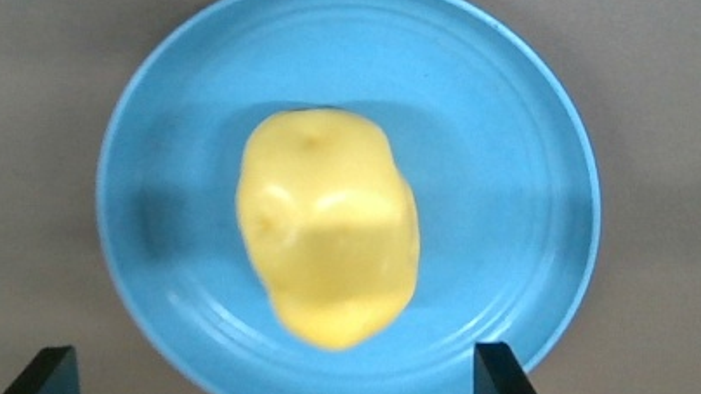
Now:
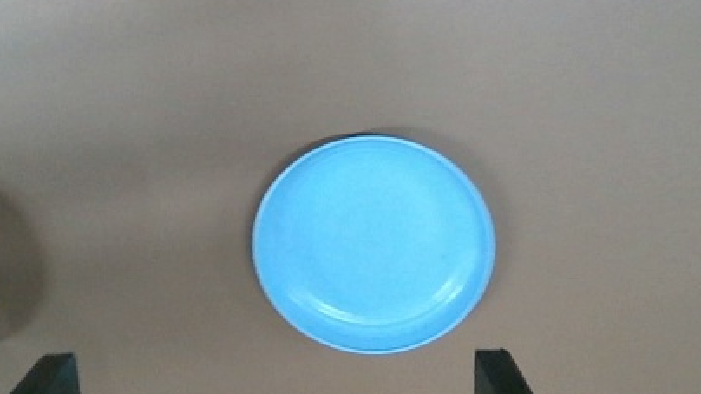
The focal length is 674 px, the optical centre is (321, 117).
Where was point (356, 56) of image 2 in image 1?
out of view
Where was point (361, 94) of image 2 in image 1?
out of view
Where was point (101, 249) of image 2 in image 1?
out of view
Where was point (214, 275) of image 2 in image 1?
[23, 234]
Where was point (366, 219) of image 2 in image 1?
hidden
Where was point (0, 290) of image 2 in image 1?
out of view
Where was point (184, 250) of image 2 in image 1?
out of view
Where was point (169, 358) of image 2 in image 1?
out of view
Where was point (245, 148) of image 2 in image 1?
out of view
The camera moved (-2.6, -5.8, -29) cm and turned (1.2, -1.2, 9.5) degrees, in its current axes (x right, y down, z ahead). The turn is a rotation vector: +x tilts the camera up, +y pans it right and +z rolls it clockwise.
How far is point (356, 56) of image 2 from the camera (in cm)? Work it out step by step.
Match in image 1: out of view, so can't triangulate
Estimated depth: about 54.3 cm
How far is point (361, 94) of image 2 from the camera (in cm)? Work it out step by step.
Match in image 1: out of view, so can't triangulate
Estimated depth: about 55.1 cm
